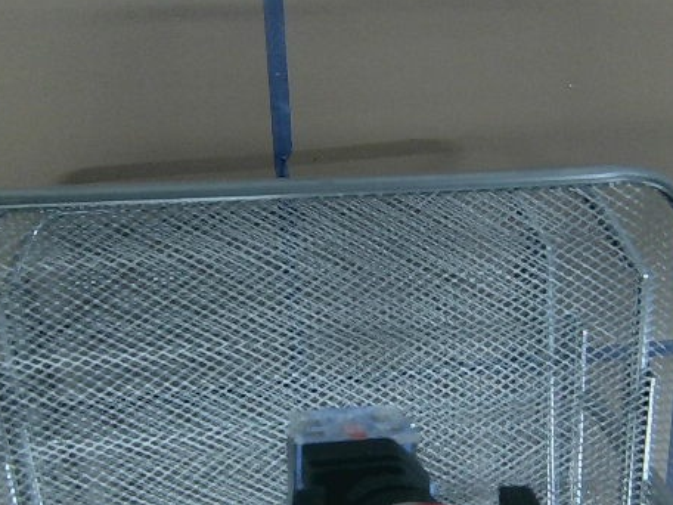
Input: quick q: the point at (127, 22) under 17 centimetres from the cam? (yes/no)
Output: No
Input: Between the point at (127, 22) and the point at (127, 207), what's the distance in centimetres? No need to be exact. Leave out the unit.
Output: 17
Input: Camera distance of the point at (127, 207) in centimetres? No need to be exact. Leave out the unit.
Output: 21
